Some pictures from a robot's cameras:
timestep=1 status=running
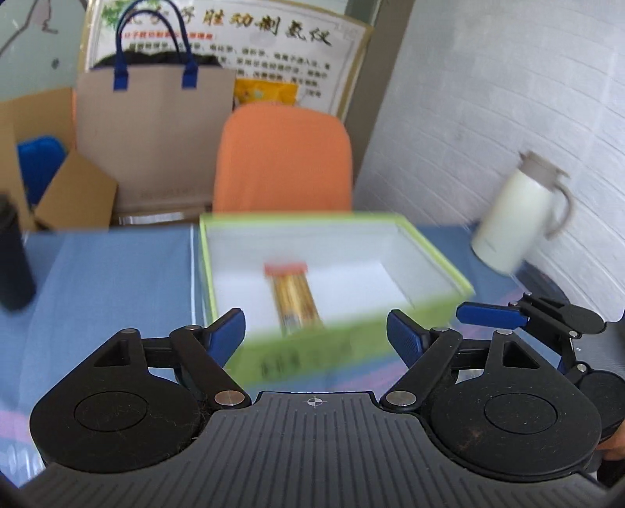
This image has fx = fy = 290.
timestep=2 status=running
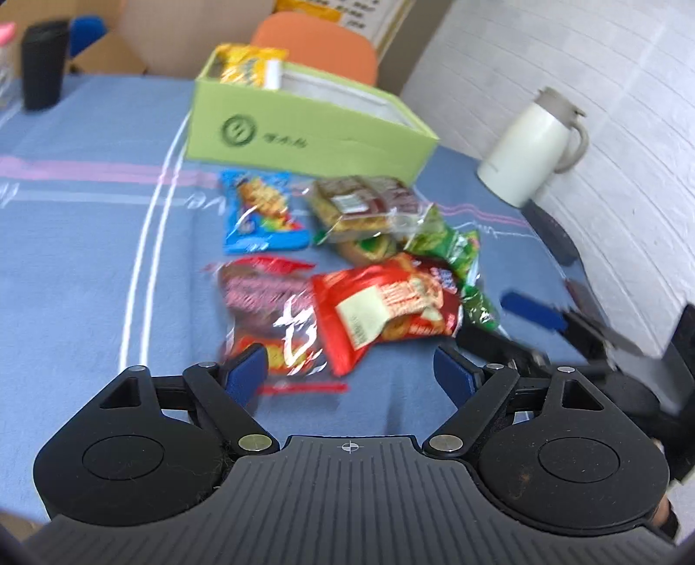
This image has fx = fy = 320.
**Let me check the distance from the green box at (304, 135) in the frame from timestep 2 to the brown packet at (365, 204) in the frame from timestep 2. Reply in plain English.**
Somewhere around 123 mm.

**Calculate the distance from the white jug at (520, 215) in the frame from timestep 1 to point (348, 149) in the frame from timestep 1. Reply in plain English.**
Just about 483 mm.

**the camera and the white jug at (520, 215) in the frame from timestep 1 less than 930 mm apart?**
yes

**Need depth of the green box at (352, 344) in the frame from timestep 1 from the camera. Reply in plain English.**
It's about 281 mm away.

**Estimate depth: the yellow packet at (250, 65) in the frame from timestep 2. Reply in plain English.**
The yellow packet at (250, 65) in the frame from timestep 2 sits about 333 mm away.

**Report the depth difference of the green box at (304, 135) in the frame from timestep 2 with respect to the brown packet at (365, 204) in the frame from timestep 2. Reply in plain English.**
I'd say 53 mm.

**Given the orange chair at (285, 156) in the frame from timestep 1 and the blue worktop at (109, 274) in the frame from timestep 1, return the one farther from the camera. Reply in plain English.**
The orange chair is farther.

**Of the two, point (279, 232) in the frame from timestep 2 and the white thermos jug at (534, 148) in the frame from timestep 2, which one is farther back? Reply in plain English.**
That's the white thermos jug at (534, 148) in the frame from timestep 2.

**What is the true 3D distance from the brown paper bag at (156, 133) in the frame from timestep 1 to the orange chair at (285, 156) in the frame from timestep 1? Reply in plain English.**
It's about 349 mm.

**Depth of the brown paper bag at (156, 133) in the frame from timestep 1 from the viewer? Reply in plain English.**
Around 626 mm.

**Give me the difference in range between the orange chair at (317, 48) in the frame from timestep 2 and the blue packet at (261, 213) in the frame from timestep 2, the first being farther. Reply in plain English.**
It's 423 mm deeper.

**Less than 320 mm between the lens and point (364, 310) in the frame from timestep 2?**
yes

